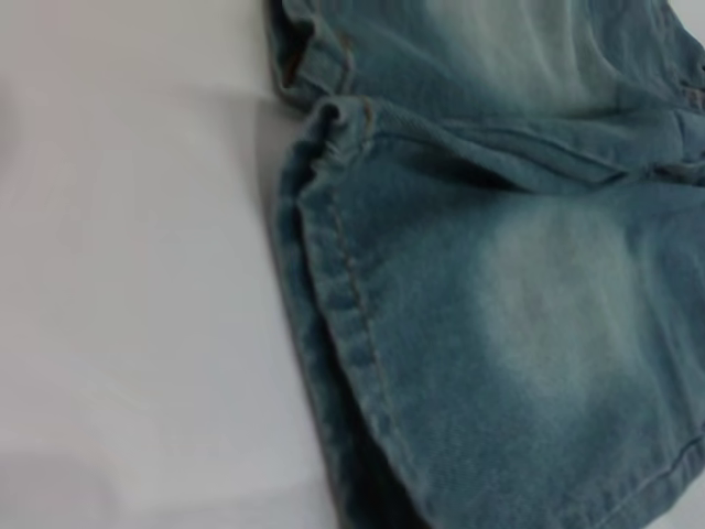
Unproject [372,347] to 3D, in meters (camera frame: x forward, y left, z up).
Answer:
(0.187, -0.008, -0.022)

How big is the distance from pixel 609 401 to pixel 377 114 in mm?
181

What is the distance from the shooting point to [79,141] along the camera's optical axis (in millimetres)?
143

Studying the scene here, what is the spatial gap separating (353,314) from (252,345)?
0.033 m

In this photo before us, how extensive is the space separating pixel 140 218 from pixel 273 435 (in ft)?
0.193

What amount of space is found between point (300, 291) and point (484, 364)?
83mm

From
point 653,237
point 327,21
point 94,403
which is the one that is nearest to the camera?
point 94,403

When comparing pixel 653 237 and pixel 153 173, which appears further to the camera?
pixel 653 237

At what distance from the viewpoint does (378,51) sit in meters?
0.223

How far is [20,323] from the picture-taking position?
0.126 metres

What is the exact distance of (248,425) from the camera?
155 millimetres

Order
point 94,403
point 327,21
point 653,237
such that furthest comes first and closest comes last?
point 653,237, point 327,21, point 94,403

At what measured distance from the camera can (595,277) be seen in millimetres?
309

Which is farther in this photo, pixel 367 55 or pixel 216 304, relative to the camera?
pixel 367 55

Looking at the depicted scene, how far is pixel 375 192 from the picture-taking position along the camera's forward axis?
20.3 centimetres

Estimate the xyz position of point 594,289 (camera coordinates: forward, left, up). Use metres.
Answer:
(0.306, -0.113, -0.010)

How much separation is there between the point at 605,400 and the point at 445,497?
0.407 feet

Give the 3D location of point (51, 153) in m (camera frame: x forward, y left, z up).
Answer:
(0.138, 0.060, 0.023)

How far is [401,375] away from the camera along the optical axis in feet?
0.632

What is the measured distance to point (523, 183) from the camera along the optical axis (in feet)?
0.791

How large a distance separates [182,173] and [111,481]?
0.070 meters

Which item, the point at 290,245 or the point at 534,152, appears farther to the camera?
the point at 534,152

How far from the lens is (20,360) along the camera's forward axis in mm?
124
